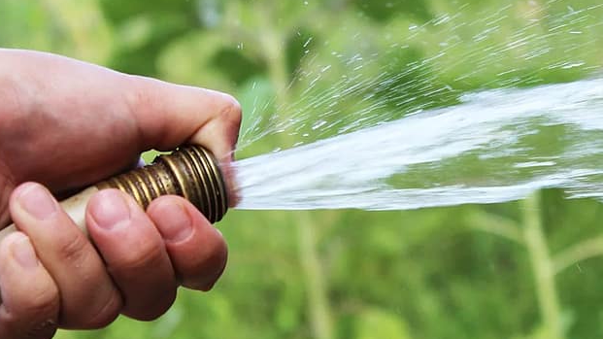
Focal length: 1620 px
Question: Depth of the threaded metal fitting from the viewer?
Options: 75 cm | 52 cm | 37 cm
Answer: 52 cm

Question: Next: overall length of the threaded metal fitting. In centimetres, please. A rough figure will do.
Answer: 4 cm

